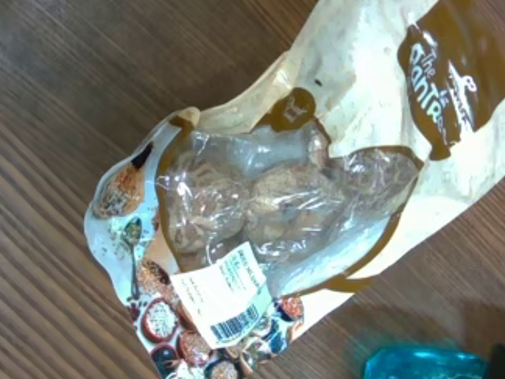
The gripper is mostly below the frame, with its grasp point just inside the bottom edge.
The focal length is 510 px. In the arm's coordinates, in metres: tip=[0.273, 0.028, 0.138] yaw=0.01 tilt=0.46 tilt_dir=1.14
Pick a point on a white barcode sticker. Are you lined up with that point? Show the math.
White barcode sticker: pixel (222, 292)
Going straight down, the gripper lands at: (170, 261)
Gap right in the image ≈ 0.023 m
Gap up in the image ≈ -0.014 m
Image right, in the arm's axes = (cos(yaw), sin(yaw)) = (cos(0.01), sin(0.01)) = (1.000, 0.010)
Image up, in the arm's axes = (-sin(yaw), cos(yaw)) = (-0.010, 1.000)
Move = gap right · image right + gap up · image up = 0.023 · (1.000, 0.010) + (-0.014) · (-0.010, 1.000) = (0.023, -0.014) m
New position = tip + move = (0.273, 0.028) + (0.023, -0.014) = (0.296, 0.014) m
Distance to move = √(0.023² + (-0.014)²) = 0.027 m
Lined up (within 0.02 m)? 0.027 ≥ 0.02, so no
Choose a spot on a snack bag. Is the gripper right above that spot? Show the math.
Snack bag: pixel (284, 187)
Going straight down, the gripper lands at: (170, 261)
Gap right in the image ≈ 0.047 m
Gap up in the image ≈ 0.032 m
Image right, in the arm's axes = (cos(yaw), sin(yaw)) = (cos(0.01), sin(0.01)) = (1.000, 0.010)
Image up, in the arm's axes = (-sin(yaw), cos(yaw)) = (-0.010, 1.000)
Move = gap right · image right + gap up · image up = 0.047 · (1.000, 0.010) + 0.032 · (-0.010, 1.000) = (0.047, 0.032) m
New position = tip + move = (0.273, 0.028) + (0.047, 0.032) = (0.320, 0.060) m
Distance to move = √(0.047² + 0.032²) = 0.057 m
Lined up (within 0.02 m)? 0.057 ≥ 0.02, so no
